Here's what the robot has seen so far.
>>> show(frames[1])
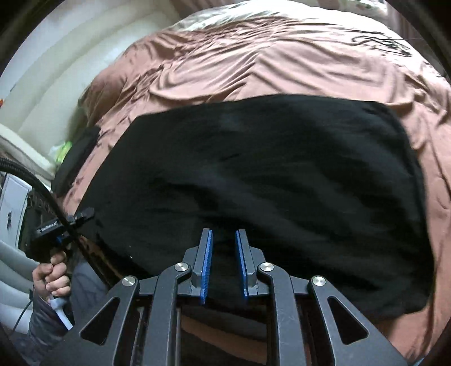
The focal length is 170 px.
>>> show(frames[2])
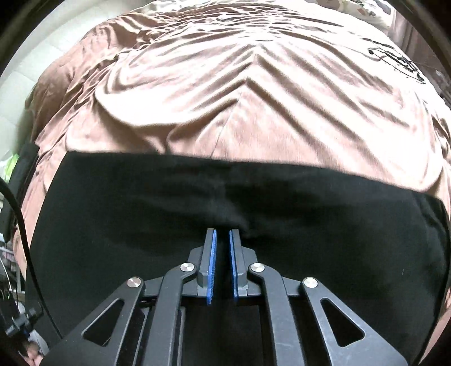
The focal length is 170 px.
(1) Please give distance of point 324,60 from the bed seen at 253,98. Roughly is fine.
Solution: 15 cm
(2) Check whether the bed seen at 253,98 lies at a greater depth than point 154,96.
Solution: Nope
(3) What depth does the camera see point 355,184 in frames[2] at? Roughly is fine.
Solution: 10 cm
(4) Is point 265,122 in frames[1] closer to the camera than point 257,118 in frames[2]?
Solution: Nope
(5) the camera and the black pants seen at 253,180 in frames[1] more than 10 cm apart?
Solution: Yep
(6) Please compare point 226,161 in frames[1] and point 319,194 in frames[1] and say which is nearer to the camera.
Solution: Point 319,194 in frames[1]
